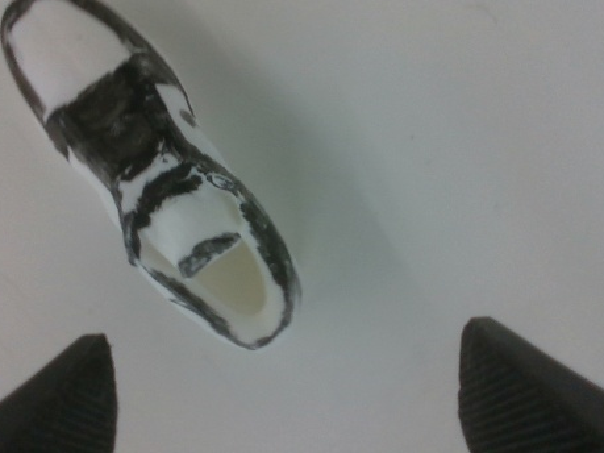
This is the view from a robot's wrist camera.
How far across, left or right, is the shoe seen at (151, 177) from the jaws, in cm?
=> 4.7 cm left
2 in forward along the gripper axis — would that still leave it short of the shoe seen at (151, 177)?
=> yes
